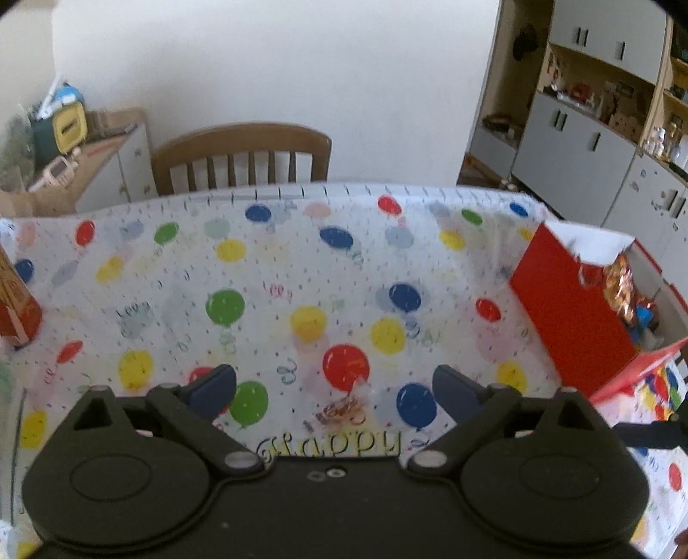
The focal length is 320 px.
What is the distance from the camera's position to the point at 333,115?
1.031m

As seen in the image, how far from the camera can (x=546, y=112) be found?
1.751m

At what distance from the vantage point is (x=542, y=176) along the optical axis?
1.980 meters

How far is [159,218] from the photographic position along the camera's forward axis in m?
0.428

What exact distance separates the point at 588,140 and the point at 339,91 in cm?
178.6

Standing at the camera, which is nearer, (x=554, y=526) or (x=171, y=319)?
(x=554, y=526)

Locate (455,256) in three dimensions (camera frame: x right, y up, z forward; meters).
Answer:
(0.166, 0.051, 0.431)

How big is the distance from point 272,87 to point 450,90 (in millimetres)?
686

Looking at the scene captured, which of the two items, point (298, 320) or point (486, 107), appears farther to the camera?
point (486, 107)

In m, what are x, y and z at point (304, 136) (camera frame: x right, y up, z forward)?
(-0.079, 0.375, 0.703)

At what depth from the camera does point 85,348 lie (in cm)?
26.2

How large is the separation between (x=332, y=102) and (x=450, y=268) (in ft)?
2.895

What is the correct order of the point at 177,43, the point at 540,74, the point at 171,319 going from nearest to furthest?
the point at 171,319 → the point at 177,43 → the point at 540,74

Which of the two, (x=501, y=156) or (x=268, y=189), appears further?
(x=501, y=156)

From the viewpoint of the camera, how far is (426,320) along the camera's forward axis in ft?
1.123

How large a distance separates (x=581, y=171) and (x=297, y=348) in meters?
2.336

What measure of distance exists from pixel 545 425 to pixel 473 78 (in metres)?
1.386

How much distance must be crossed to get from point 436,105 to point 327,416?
123.8cm

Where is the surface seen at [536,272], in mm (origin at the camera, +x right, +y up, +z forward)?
(249, 25, 346)

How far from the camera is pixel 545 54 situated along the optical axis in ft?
5.024

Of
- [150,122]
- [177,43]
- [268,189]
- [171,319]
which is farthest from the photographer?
[150,122]

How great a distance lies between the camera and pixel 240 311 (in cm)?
32.5

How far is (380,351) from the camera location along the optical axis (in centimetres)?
31.0
